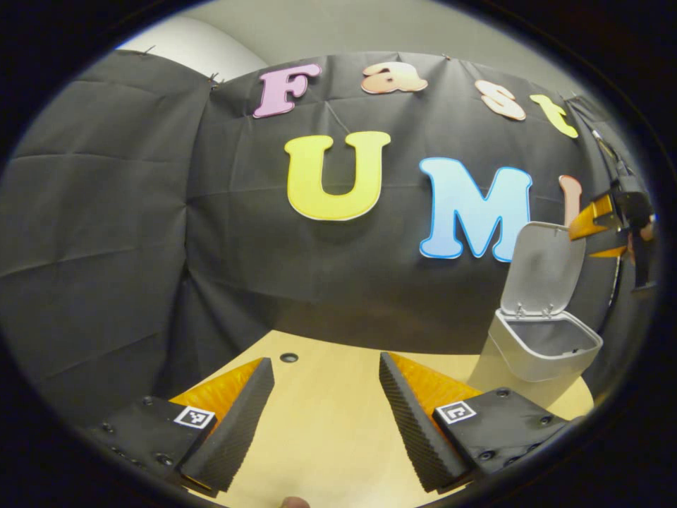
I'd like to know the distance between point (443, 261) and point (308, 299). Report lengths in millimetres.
About 449 millimetres
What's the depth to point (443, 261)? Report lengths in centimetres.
About 60.8 centimetres
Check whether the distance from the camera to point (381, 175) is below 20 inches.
No
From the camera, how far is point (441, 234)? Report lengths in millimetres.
About 597 millimetres
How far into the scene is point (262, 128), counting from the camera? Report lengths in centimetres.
About 68.1 centimetres
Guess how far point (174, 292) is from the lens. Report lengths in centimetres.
About 75.2 centimetres
